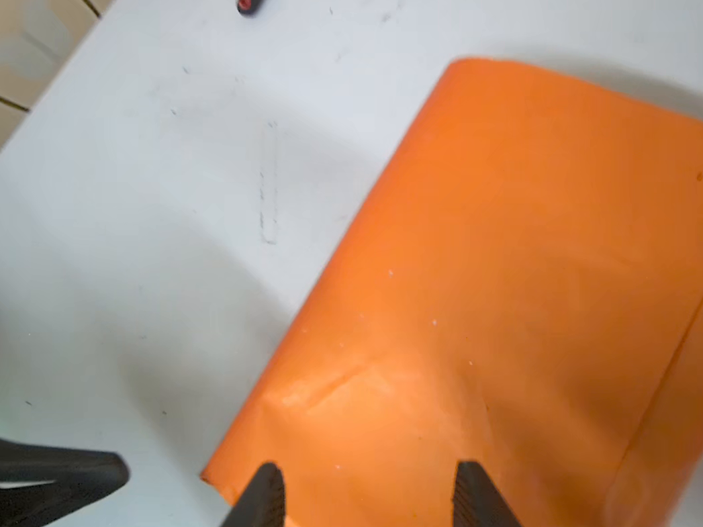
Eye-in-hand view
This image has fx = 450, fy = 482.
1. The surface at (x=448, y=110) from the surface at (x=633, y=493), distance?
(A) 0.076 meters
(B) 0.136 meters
B
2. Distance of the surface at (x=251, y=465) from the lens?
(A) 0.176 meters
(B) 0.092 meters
A
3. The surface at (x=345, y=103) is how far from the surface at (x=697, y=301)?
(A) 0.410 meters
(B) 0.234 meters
B
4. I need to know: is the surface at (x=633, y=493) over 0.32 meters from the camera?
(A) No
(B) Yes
A
